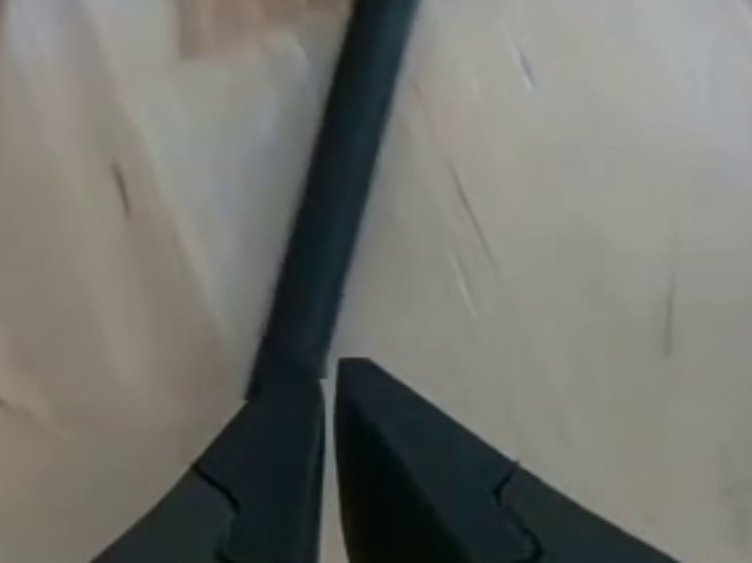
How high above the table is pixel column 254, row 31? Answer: 0.0 centimetres
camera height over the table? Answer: 12.5 centimetres
